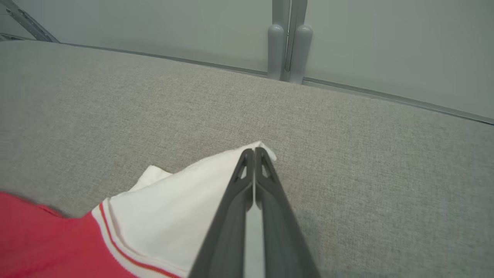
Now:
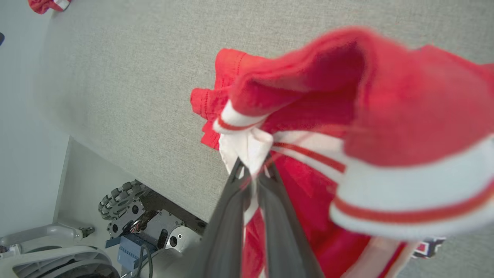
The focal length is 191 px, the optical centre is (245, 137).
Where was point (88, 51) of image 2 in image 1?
out of view
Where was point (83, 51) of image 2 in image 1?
out of view
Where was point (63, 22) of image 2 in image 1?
out of view
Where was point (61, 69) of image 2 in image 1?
out of view
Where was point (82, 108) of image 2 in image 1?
out of view
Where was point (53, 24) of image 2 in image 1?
out of view
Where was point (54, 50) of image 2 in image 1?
out of view
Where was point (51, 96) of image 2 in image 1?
out of view
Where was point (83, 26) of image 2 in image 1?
out of view
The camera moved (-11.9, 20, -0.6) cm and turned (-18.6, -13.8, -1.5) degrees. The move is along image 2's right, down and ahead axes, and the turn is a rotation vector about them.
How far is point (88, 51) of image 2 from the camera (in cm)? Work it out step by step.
Same point in image 1: out of view, so can't triangulate
Depth ≈ 30.4 cm
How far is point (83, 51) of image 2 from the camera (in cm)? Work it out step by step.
Same point in image 1: out of view, so can't triangulate
Depth ≈ 30.9 cm
